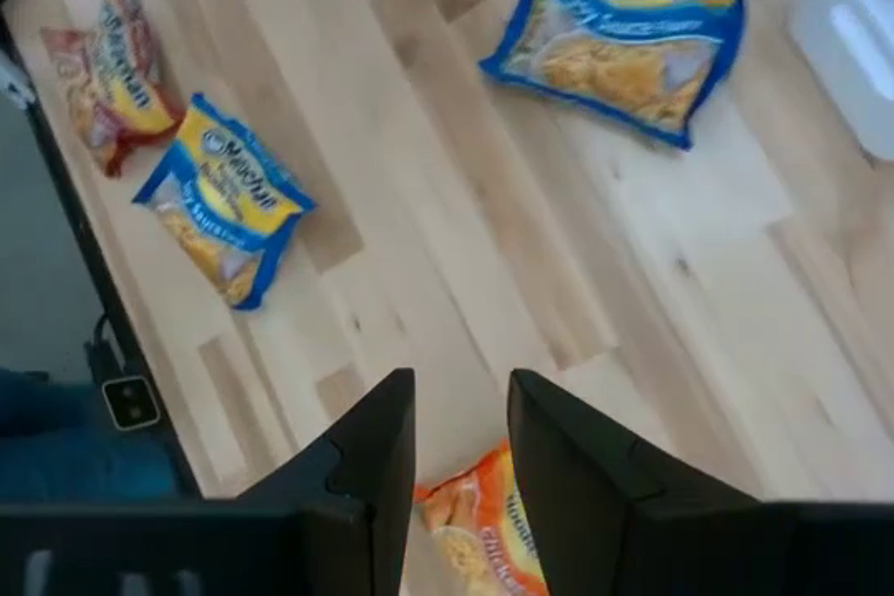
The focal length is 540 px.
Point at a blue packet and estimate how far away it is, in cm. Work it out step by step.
Location: (229, 201)
Endpoints: (180, 244), (272, 157)
Span in the image = sqrt((272 - 180)**2 + (244 - 157)**2) = 127 px
Actual span ~ 9.8 cm
Distance = focal length * actual span / span in the image = 540 * 9.8 / 127 = 41.7 cm
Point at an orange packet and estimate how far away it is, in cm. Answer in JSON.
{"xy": [126, 115], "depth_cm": 42.9}
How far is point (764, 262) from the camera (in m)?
0.335
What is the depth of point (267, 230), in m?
0.388
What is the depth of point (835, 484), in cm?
32.3
